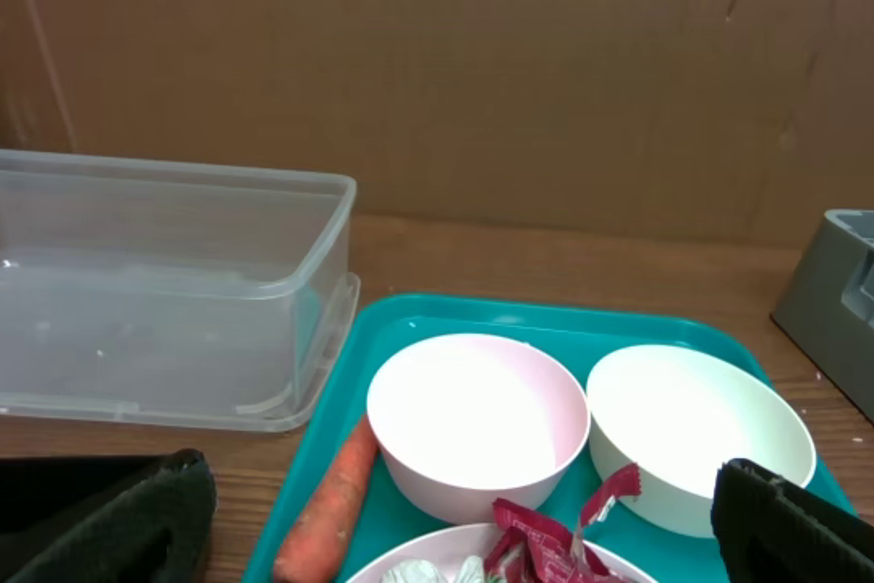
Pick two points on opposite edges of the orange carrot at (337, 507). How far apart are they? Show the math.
Real size ~ 2.4 cm
Opposite edges: (312, 495), (357, 518)
Size in the image = sqrt((357 - 312)**2 + (518 - 495)**2) = 51 px
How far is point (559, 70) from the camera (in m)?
0.53
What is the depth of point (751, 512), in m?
0.08
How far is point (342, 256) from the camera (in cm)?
37.9
